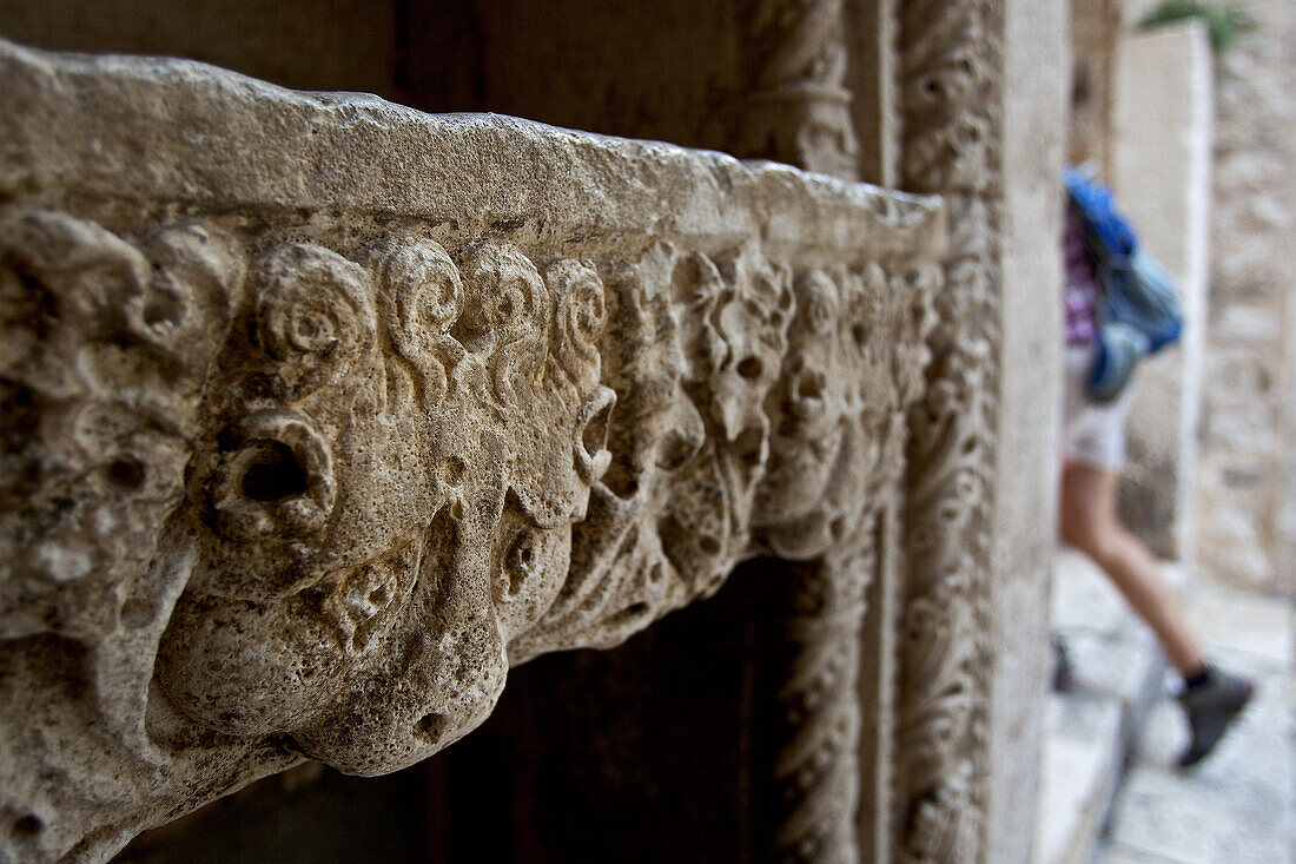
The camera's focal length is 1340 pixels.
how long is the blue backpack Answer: ~0.47 m
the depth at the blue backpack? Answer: ~2.90 m
